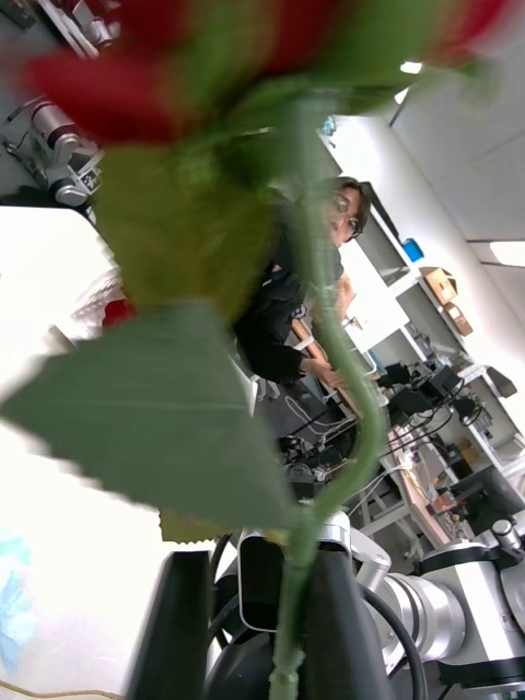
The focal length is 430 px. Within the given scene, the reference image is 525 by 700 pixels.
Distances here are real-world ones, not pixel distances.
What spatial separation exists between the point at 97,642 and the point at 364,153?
518.5 cm

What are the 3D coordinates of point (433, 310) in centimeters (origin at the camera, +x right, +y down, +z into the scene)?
(186.7, -43.4, 460.5)

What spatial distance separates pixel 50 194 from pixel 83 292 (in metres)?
1.75

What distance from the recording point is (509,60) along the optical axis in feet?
9.79

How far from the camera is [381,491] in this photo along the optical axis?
15.092ft

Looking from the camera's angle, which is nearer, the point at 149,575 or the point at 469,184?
the point at 149,575

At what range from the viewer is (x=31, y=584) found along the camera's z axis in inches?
15.83

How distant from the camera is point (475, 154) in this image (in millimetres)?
3884

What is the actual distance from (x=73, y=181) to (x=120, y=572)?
7.074ft

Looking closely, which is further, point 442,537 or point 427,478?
point 427,478

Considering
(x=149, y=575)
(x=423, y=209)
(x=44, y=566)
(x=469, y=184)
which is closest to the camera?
(x=44, y=566)

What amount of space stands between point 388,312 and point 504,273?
2.39 metres

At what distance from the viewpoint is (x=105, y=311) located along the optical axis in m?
0.79

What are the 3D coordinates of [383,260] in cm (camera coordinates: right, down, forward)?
(131.8, -95.9, 458.6)

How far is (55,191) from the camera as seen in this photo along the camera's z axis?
2080mm

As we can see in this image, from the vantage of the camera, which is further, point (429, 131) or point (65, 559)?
point (429, 131)

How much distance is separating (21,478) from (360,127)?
519.9cm

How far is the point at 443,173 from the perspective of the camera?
14.893 ft

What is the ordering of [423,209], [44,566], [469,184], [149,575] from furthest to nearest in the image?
[423,209] > [469,184] > [149,575] > [44,566]

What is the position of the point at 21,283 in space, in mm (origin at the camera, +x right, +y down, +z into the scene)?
(-373, -104, 665)

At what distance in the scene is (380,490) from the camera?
4.62m

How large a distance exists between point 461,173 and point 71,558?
483.2cm

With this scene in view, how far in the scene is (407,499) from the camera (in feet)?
8.67
